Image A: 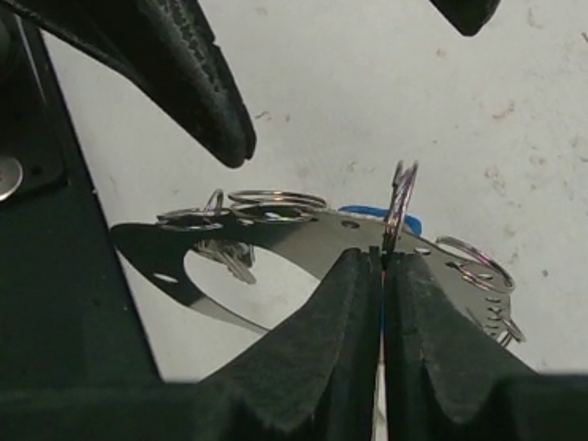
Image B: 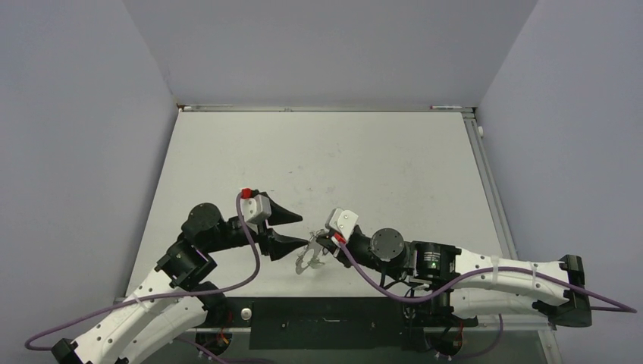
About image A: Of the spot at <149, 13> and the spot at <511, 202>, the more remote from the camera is the spot at <511, 202>.
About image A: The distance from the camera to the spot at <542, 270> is 15.8 inches.
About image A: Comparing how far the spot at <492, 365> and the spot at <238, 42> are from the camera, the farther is the spot at <238, 42>.
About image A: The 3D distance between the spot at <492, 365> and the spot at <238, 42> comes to 16.0 inches.
